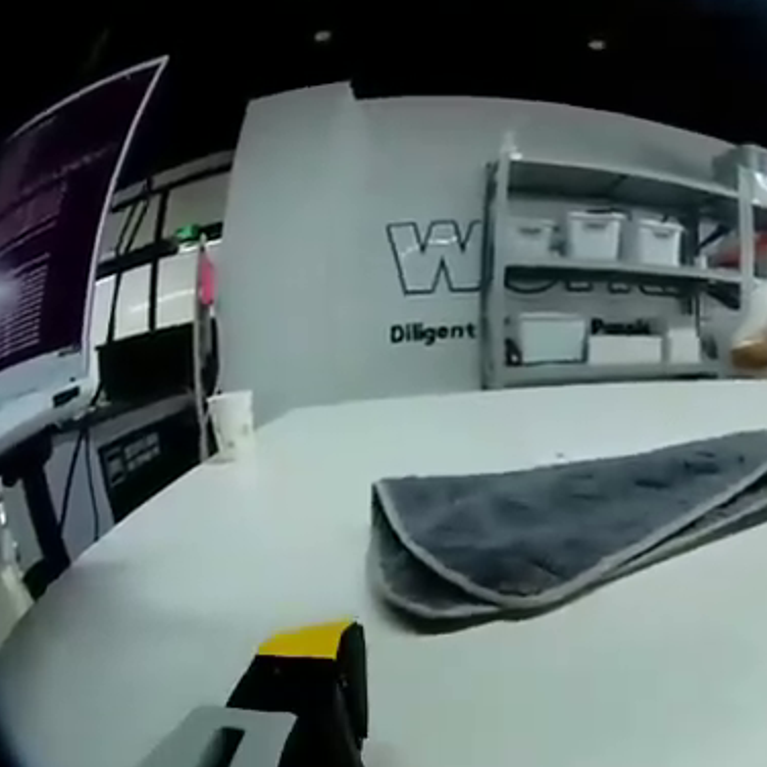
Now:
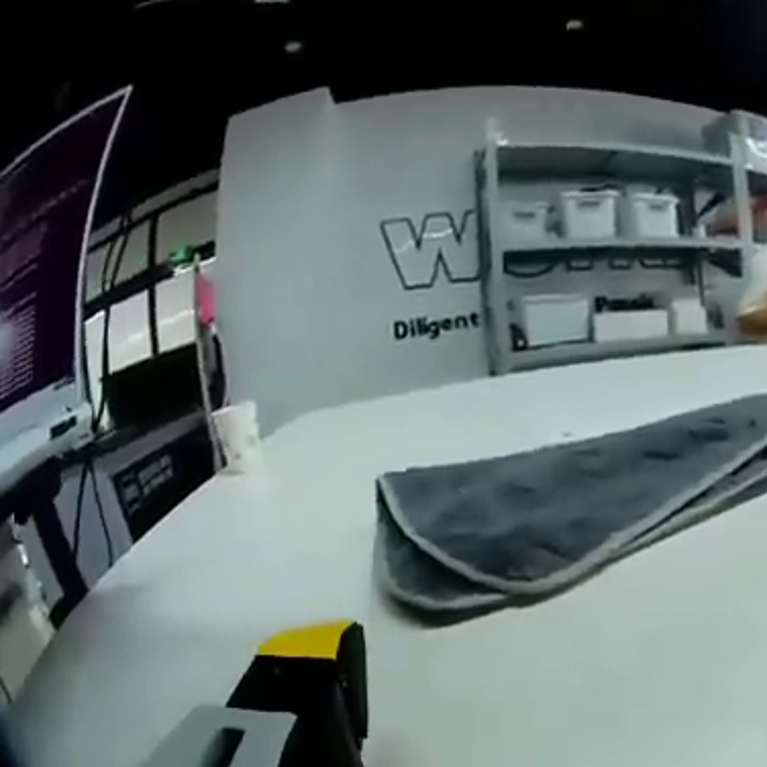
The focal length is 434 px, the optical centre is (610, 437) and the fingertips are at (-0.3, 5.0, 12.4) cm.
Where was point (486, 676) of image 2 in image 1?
[480, 684]
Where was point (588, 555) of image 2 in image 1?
[580, 575]
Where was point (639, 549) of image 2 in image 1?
[631, 573]
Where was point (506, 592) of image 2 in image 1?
[500, 605]
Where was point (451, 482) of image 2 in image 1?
[448, 493]
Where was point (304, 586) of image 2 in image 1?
[297, 582]
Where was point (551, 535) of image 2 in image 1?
[545, 553]
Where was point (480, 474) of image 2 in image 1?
[476, 488]
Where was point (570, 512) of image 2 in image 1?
[564, 532]
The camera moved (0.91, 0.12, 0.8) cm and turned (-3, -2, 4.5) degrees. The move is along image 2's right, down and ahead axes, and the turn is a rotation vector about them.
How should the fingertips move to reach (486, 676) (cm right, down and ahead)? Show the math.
Same point in image 1: (480, 684)
Lens distortion: large, but it mostly cancels out here
With the camera's turn undone = (480, 684) rotated by (3, 2, -4.5) degrees = (518, 661)
Parallax in x = 518 - 486 = 32 px
Pixels from centre = 518 - 610 = -92 px
Depth = (focal length * move right - pixels from centre * move ahead) / parallax = (434 * 0.91 - (-92) * 0.8) / 32 = (394.94 - (-73.6)) / 32 = 468.54 / 32 = 14.6 cm
Right of the camera ≈ -4.9 cm
Down from the camera ≈ 9.3 cm
Offset = (right, down, depth) - fingertips = (-4.9, 9.3, 14.6) - (-0.3, 5.0, 12.4) = (-4.6, 4.3, 2.2) cm
If I closed now, would that point be between the fingertips? no
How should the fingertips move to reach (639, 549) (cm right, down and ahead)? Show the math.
Same point in image 1: (631, 573)
Lens distortion: small
With the camera's turn undone = (631, 573) rotated by (3, 2, -4.5) degrees = (655, 546)
Parallax in x = 655 - 639 = 16 px
Pixels from centre = 655 - 610 = 45 px
Depth = (focal length * move right - pixels from centre * move ahead) / parallax = (434 * 0.91 - 45 * 0.8) / 16 = (394.94 - 36) / 16 = 358.94 / 16 = 22.4 cm
Right of the camera ≈ 1.5 cm
Down from the camera ≈ 6.0 cm
Offset = (right, down, depth) - fingertips = (1.5, 6.0, 22.4) - (-0.3, 5.0, 12.4) = (1.8, 1.0, 10.0) cm
If I closed now, would that point be between the fingertips? no
